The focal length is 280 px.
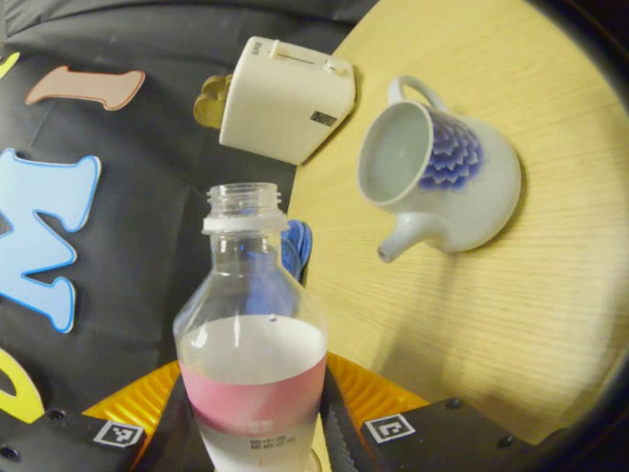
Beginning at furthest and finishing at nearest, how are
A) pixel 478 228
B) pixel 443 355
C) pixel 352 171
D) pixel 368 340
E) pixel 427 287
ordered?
pixel 352 171 → pixel 368 340 → pixel 427 287 → pixel 443 355 → pixel 478 228

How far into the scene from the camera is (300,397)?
0.09 metres

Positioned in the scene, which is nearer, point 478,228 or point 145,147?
point 478,228

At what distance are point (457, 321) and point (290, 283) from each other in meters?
0.11

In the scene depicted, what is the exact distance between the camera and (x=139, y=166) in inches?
16.29

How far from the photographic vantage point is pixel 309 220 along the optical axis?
17.07 inches

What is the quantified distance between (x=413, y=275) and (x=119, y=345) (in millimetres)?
517

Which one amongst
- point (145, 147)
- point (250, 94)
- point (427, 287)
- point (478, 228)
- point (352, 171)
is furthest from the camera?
point (145, 147)

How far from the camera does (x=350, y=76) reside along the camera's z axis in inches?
11.65

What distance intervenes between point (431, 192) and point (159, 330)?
0.50 m

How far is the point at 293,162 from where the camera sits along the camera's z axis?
483 mm

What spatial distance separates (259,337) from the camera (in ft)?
0.28

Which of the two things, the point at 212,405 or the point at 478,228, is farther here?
the point at 478,228

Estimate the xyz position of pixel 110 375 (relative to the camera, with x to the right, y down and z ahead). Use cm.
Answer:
(-38.9, 33.3, 36.6)

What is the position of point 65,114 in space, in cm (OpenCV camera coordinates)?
(-50.7, -31.1, 34.1)

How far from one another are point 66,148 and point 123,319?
1.367ft

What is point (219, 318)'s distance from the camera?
86 mm

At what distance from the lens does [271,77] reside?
0.871 feet

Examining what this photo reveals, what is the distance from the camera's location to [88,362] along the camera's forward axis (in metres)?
0.35

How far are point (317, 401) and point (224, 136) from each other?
43.5cm

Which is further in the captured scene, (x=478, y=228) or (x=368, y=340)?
(x=368, y=340)

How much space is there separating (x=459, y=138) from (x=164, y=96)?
1.852 feet

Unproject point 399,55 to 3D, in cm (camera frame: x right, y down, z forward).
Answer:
(12.4, -24.4, 25.4)
